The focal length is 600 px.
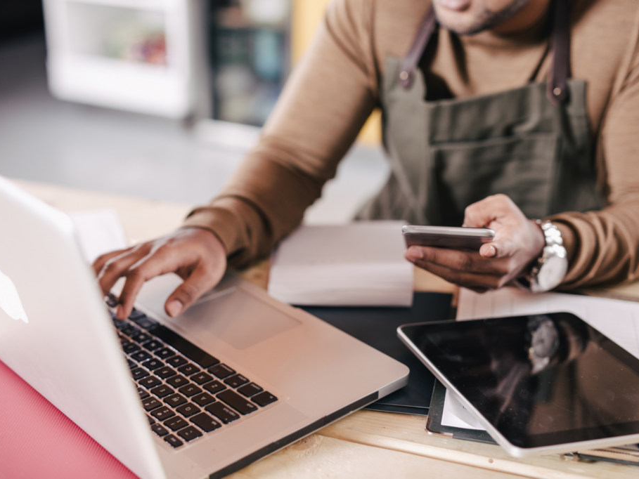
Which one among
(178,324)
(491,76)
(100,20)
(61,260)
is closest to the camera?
(61,260)

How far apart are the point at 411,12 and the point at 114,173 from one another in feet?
6.58

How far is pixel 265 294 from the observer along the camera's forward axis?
0.74 metres

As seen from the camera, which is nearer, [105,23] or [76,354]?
[76,354]

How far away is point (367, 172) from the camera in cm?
285

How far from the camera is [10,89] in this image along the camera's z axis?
140 inches

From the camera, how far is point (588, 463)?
19.8 inches

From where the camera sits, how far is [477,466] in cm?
51

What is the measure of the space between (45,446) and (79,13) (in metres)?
3.20

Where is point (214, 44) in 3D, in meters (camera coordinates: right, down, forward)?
(-0.52, -0.97, 2.98)

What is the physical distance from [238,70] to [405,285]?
254 cm

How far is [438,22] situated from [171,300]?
26.6 inches

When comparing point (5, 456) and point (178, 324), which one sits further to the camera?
point (178, 324)

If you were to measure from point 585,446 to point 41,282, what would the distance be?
424 millimetres

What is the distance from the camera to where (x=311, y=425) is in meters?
0.52

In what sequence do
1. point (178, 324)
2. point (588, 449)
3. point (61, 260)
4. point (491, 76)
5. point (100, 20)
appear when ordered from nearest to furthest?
point (61, 260) < point (588, 449) < point (178, 324) < point (491, 76) < point (100, 20)

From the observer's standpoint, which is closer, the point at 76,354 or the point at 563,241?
the point at 76,354

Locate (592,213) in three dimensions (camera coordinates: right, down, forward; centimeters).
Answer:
(37, -4, 82)

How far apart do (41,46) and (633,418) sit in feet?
15.9

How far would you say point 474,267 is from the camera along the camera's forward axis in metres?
0.71

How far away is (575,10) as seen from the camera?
95 cm

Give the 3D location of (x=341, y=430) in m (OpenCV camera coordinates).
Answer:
(0.02, 0.17, 0.55)

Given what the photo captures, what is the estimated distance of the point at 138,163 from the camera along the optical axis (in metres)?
2.81
